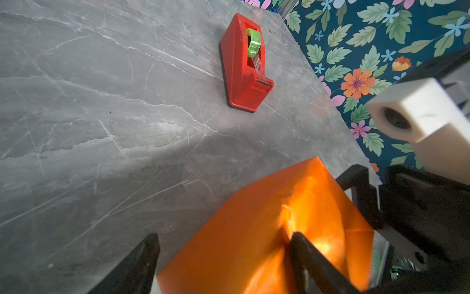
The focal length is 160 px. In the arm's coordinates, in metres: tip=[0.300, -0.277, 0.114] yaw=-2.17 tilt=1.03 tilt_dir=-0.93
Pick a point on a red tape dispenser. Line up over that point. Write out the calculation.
Red tape dispenser: pixel (242, 43)
Where the gripper would land: (176, 242)
Offset right in the picture ≈ 0.058 m
Offset up in the picture ≈ 0.278 m
Picture right, in the arm's axes = (cos(yaw), sin(yaw)) = (cos(-2.17), sin(-2.17)) = (-0.564, -0.826)
Picture up, in the arm's axes = (-sin(yaw), cos(yaw)) = (0.826, -0.564)
Move = offset right · picture right + offset up · picture up = 0.058 · (-0.564, -0.826) + 0.278 · (0.826, -0.564) = (0.197, -0.205) m
New position = tip + move = (0.300, -0.277) + (0.197, -0.205) = (0.497, -0.482) m
Length of the move = √(0.197² + (-0.205)²) = 0.284 m
Already lined up (within 0.02 m)? 0.284 ≥ 0.02, so no
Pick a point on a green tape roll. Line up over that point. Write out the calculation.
Green tape roll: pixel (255, 35)
Where the gripper would land: (176, 242)
Offset right in the picture ≈ 0.076 m
Offset up in the picture ≈ 0.294 m
Picture right, in the arm's axes = (cos(yaw), sin(yaw)) = (cos(-2.17), sin(-2.17)) = (-0.564, -0.826)
Picture up, in the arm's axes = (-sin(yaw), cos(yaw)) = (0.826, -0.564)
Move = offset right · picture right + offset up · picture up = 0.076 · (-0.564, -0.826) + 0.294 · (0.826, -0.564) = (0.200, -0.229) m
New position = tip + move = (0.300, -0.277) + (0.200, -0.229) = (0.500, -0.506) m
Length of the move = √(0.200² + (-0.229)²) = 0.304 m
Already lined up (within 0.02 m)? 0.304 ≥ 0.02, so no
